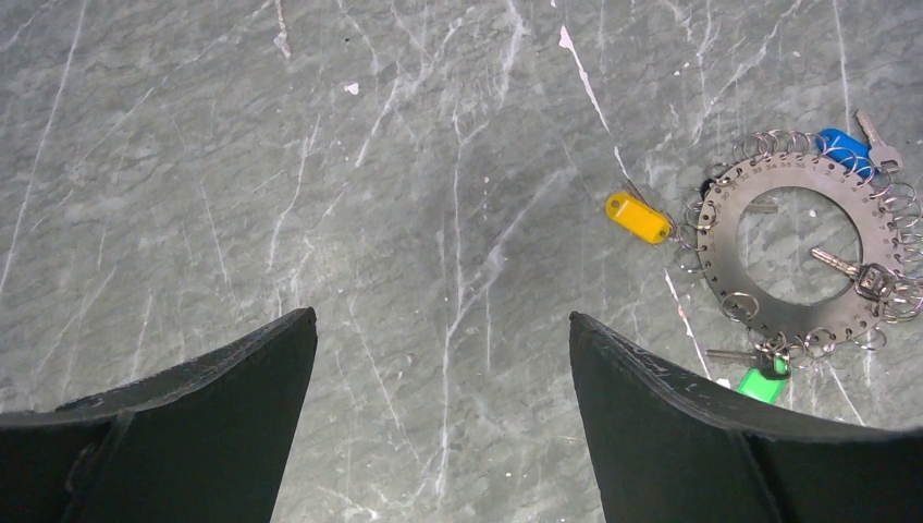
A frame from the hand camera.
### If a vertical line is drawn on the image halfway between the blue key @ (x=837, y=138) and the yellow key @ (x=629, y=213), is the blue key @ (x=837, y=138) to its right or left?
A. left B. right
B

### If this camera image were flipped horizontally twice, which side of the yellow key @ (x=629, y=213) would the silver key @ (x=886, y=158) be on: left or right?
A. left B. right
B

### Moving the blue key @ (x=837, y=138) away from the photo's centre by pushing: which side is the pusher on, left or right?
A. right B. left
B

